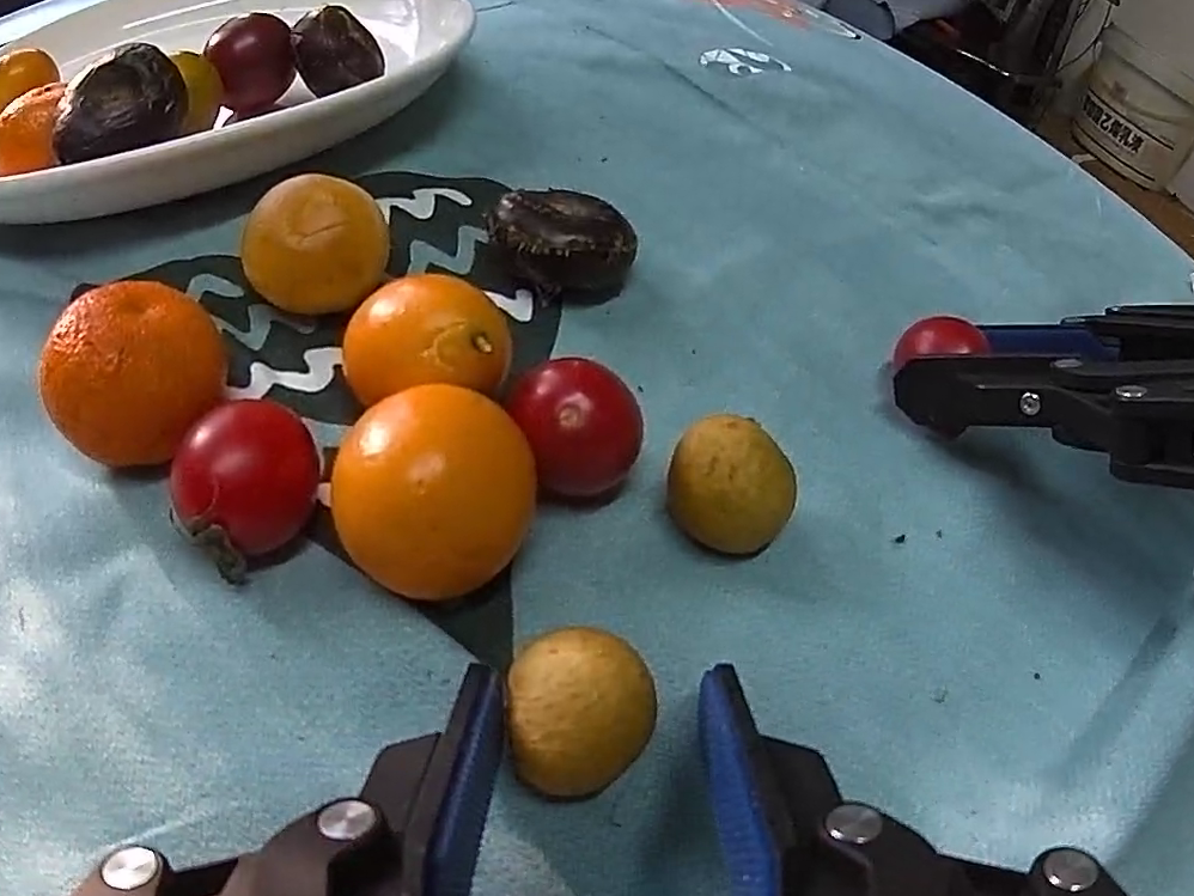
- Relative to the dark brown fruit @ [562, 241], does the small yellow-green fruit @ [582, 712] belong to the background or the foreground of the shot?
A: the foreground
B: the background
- A
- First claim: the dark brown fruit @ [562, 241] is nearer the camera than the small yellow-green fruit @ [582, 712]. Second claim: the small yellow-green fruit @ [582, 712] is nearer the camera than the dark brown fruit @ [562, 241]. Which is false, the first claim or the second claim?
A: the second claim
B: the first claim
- B
